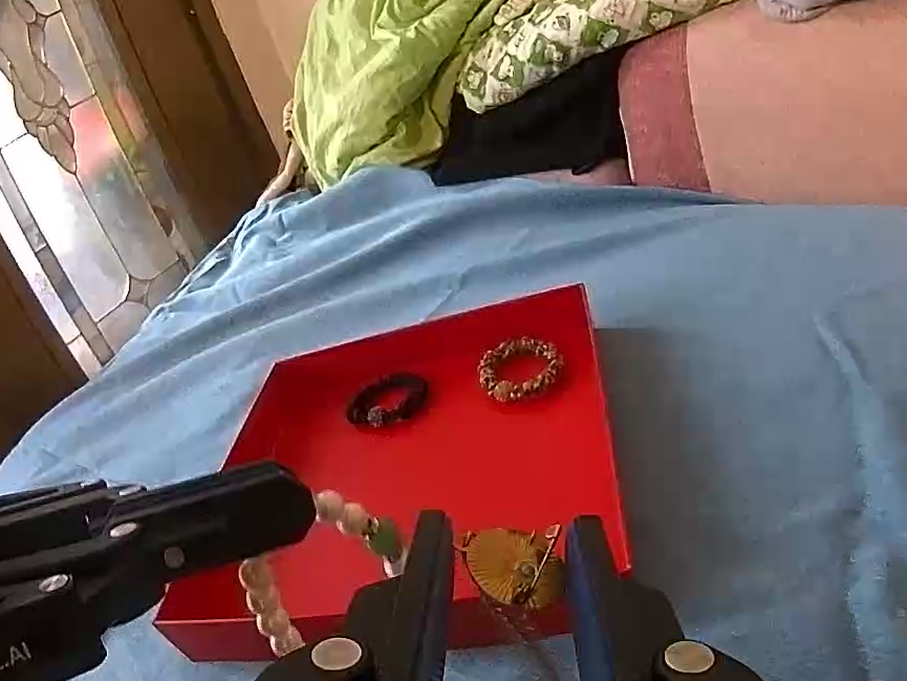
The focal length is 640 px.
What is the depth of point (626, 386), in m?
0.382
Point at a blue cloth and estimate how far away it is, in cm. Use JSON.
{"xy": [855, 494], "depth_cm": 25.9}
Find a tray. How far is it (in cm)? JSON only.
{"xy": [527, 466], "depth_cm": 34.5}
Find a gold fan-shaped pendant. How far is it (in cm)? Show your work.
Pixel: (516, 566)
Opposite edges: (509, 529), (513, 606)
Size in the image = √((513 − 509)² + (606 − 529)²) = 77 px
True size ≈ 1.6 cm
Distance from the camera = focal length × true size ÷ size in the image = 640 × 1.6 ÷ 77 = 13.3 cm
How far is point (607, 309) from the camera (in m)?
0.459
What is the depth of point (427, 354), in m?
0.456
